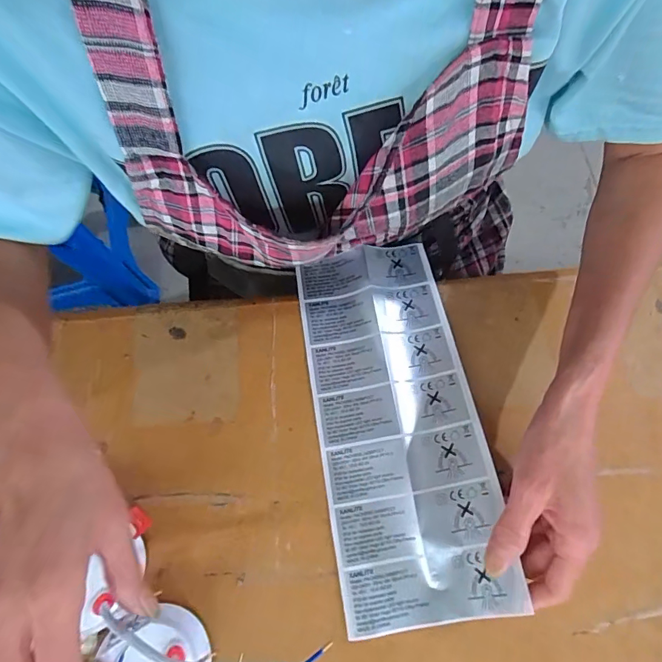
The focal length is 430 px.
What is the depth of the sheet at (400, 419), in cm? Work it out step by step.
Opposite edges: (382, 247), (440, 625)
Real size ≈ 30.2 cm
Apparent size = sqrt((440 - 382)^2 + (625 - 247)^2) = 382 px
Distance from the camera = focal length * real size / apparent size = 430 * 30.2 / 382 = 34.0 cm
